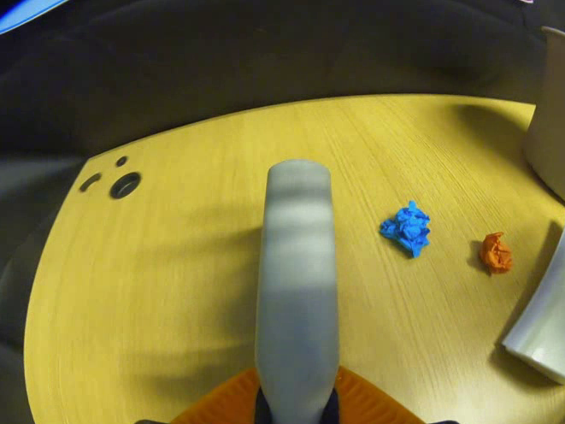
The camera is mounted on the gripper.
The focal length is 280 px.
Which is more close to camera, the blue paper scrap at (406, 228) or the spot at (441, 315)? spot at (441, 315)
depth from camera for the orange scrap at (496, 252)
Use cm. 18.5
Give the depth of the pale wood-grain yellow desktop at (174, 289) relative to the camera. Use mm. 227
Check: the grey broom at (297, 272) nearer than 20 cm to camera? Yes.
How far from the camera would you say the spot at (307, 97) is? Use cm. 42.2
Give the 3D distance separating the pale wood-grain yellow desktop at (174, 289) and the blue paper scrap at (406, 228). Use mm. 215
